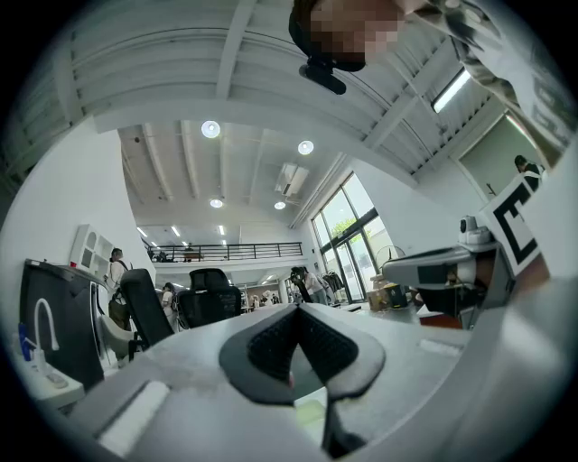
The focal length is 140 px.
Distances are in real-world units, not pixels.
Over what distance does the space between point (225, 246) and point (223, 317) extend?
585.2 cm

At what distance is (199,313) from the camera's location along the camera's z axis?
0.757 meters

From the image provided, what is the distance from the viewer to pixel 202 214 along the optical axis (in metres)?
5.758

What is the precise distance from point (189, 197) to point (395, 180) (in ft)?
26.580

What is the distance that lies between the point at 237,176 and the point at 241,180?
0.285 meters

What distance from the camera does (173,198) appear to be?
5.161m

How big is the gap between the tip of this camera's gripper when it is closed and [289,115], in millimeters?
1474

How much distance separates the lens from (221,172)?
4823 millimetres

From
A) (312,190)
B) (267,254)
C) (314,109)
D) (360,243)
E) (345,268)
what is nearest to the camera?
(314,109)

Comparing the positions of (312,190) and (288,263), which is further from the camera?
(288,263)

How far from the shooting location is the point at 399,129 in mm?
1379

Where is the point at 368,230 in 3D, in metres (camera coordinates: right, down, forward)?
(2.356, -0.151, 3.995)

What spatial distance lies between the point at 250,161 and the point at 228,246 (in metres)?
3.788

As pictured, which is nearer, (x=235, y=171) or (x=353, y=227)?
(x=353, y=227)

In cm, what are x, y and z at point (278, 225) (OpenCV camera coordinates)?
(-79.8, -54.6, 725.4)

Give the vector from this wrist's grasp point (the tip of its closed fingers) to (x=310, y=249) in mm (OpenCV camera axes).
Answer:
(794, 630, 6342)

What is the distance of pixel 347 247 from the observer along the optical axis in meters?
4.728

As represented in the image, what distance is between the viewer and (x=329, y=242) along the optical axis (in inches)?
220.86

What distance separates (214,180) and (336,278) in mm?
6526

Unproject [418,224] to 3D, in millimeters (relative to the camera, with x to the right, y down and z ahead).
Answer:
(2737, -244, 2359)

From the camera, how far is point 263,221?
6.957 metres

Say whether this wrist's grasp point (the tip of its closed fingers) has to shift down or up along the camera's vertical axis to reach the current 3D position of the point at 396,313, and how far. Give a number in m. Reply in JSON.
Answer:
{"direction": "down", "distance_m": 1.396}

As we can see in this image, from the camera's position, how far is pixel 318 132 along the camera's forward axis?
1205 millimetres

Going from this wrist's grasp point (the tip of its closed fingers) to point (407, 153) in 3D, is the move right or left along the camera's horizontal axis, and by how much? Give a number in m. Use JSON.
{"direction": "right", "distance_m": 2.030}

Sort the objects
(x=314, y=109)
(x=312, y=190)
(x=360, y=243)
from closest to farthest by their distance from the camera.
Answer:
(x=314, y=109) → (x=360, y=243) → (x=312, y=190)

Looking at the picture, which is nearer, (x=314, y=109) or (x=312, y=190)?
(x=314, y=109)

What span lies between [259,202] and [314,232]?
319.4 cm
